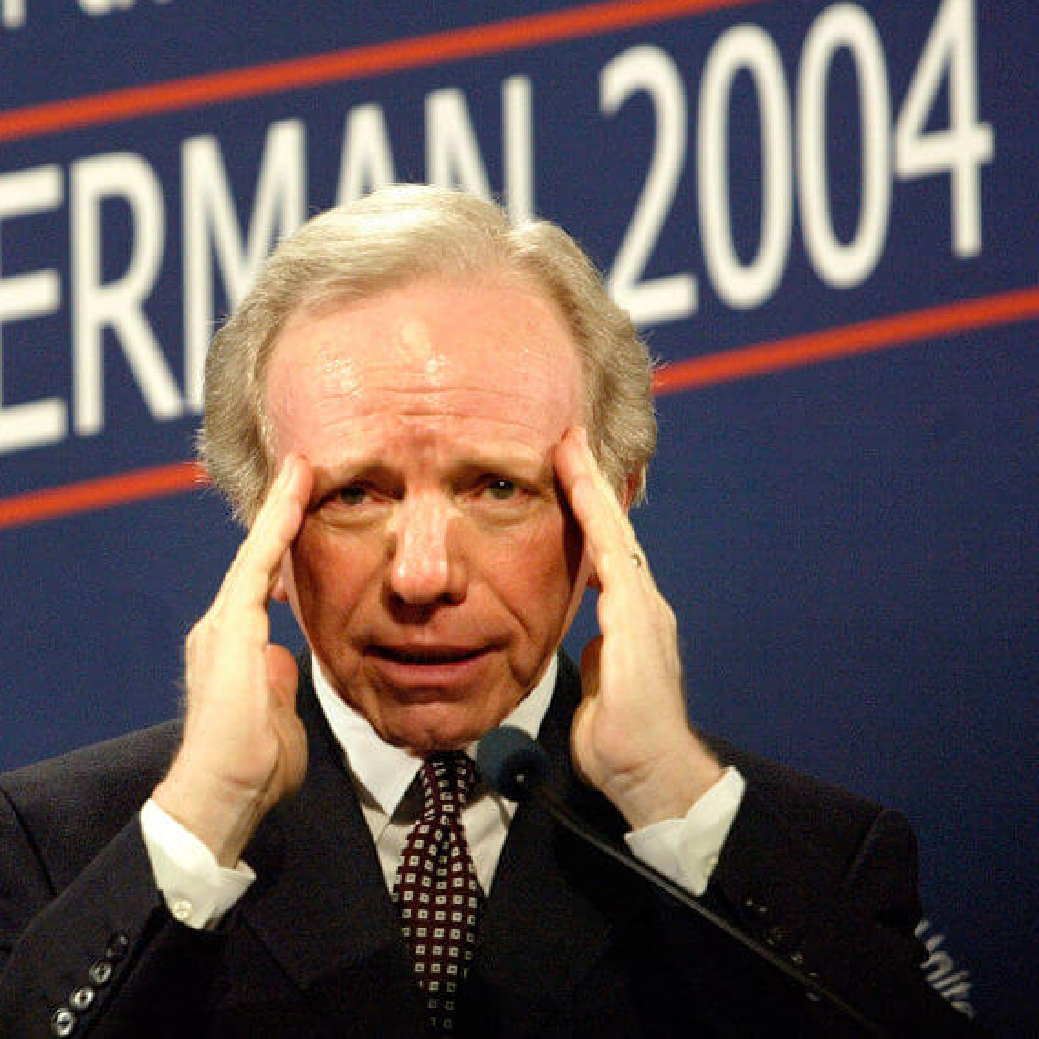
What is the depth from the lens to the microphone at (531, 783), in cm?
638.9
